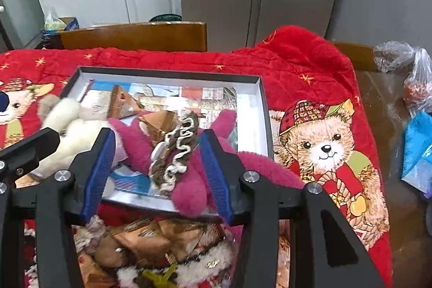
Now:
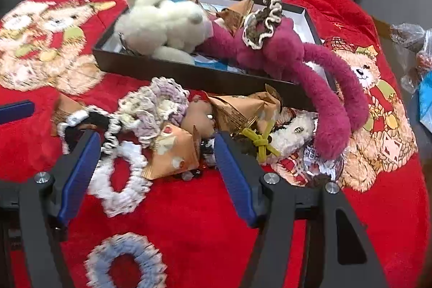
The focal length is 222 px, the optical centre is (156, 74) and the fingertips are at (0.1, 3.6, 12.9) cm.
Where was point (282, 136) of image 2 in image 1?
[191, 270]
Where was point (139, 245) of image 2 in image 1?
out of view
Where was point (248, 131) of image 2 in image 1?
[147, 273]
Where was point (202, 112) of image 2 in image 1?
[110, 247]
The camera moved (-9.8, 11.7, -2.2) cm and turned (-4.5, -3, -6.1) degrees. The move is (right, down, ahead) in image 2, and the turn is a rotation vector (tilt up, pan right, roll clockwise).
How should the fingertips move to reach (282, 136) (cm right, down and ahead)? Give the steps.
Same point in image 1: (191, 270)
Lens distortion: too large to triangulate
Depth by eye ≈ 17.9 cm
Right of the camera ≈ 11.9 cm
Down from the camera ≈ 5.9 cm
Offset = (right, down, depth) − fingertips = (11.9, 5.9, 17.9) − (0.1, 3.6, 12.9) = (11.8, 2.3, 5.0) cm
Between the fingers? no
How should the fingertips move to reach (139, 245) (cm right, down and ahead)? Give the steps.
Same point in image 1: out of view, so can't triangulate
Depth by eye ≈ 13.5 cm
Right of the camera ≈ -1.3 cm
Down from the camera ≈ 13.4 cm
Offset = (right, down, depth) − fingertips = (-1.3, 13.4, 13.5) − (0.1, 3.6, 12.9) = (-1.4, 9.8, 0.6) cm
Between the fingers? no
